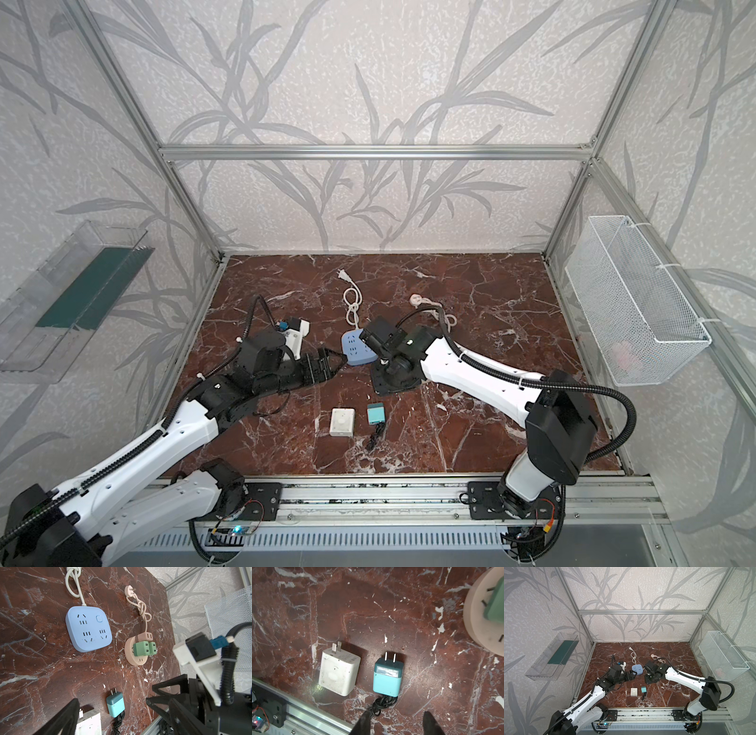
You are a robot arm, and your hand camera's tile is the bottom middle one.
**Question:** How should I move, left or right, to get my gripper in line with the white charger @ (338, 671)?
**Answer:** The white charger @ (338, 671)? left.

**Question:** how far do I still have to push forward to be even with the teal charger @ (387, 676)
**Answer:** 3.2 inches or so.

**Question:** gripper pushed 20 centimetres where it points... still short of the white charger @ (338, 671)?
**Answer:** no

